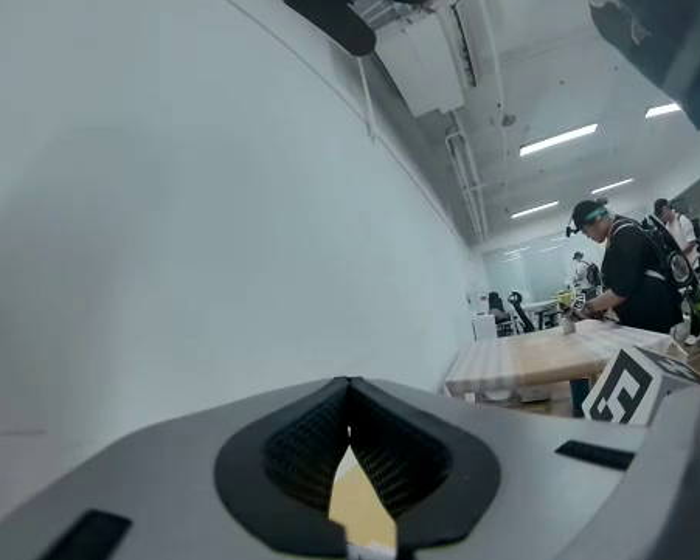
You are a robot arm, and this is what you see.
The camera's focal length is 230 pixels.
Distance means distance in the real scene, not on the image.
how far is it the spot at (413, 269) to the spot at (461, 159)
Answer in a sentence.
The spot at (413, 269) and the spot at (461, 159) are 218 centimeters apart.

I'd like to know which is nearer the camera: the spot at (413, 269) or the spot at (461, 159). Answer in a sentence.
Comparing the spot at (413, 269) and the spot at (461, 159), the smaller distance from the camera belongs to the spot at (413, 269).

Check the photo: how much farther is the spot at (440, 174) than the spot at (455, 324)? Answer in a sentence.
The distance from the camera to the spot at (440, 174) exceeds that to the spot at (455, 324) by 169 centimeters.

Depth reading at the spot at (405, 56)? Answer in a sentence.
The depth of the spot at (405, 56) is 128 centimeters.

